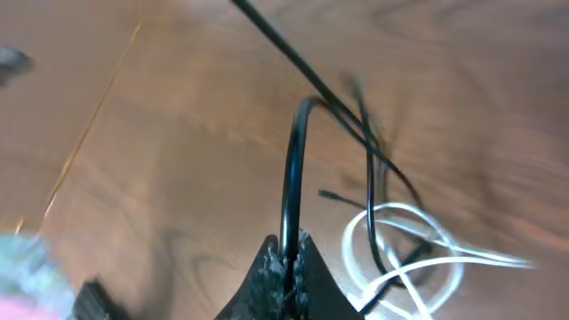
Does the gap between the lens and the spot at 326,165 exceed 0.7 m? No
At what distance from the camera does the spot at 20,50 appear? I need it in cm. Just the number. 68.1
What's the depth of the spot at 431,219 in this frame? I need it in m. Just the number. 0.321
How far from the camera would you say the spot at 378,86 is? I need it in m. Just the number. 0.401
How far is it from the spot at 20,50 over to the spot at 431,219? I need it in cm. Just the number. 92.6
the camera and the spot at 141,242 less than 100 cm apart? Yes
